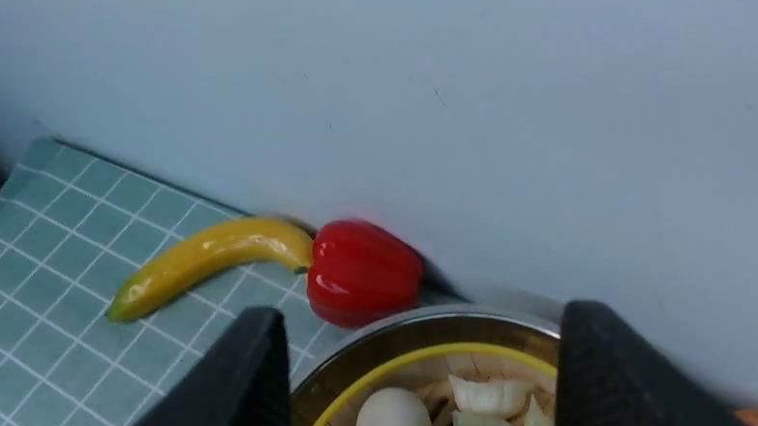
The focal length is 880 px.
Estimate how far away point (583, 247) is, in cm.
52.3
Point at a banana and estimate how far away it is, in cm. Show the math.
Location: (248, 239)
Edge pixels: (121, 287), (306, 234)
Size in the image = √((306 − 121)² + (287 − 234)²) = 192 px
Real size ≈ 16.0 cm
Depth = focal length × real size ÷ size in the image = 880 × 16.0 ÷ 192 = 73.3 cm
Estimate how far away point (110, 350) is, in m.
0.71
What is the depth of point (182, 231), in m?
0.78
